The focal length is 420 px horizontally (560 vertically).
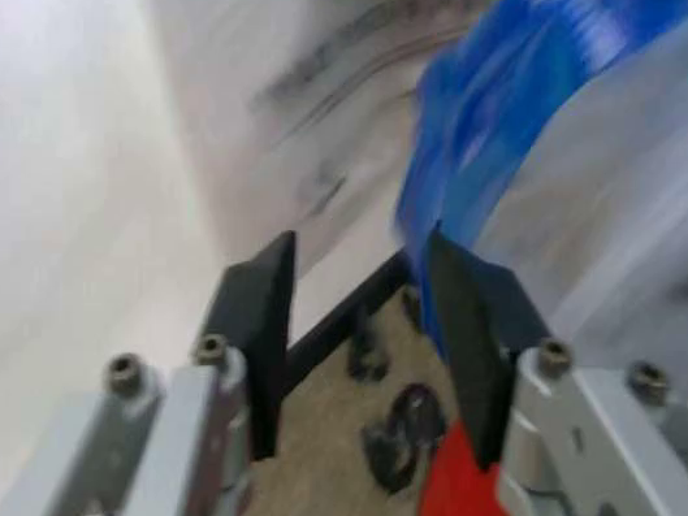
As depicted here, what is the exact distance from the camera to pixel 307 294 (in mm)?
469

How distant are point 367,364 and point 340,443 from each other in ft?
0.27

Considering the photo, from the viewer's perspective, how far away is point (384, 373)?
0.52 m

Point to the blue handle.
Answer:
(516, 105)

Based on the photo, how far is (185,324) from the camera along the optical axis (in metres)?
0.37

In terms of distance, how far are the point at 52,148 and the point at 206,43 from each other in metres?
0.11

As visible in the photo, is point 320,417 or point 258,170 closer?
point 258,170

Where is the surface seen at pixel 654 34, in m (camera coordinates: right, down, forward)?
(0.091, -0.049, 0.127)

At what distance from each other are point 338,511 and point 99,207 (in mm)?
324

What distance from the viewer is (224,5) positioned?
229mm

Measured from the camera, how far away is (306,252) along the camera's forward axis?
342mm

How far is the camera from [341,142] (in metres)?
0.34

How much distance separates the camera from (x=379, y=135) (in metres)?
0.37

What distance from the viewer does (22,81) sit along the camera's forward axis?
0.737 ft

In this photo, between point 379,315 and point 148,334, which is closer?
point 148,334

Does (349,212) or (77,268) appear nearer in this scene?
(77,268)

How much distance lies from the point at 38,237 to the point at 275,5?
18.7 cm

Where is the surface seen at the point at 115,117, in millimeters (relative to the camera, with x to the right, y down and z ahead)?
(-146, -67, 263)
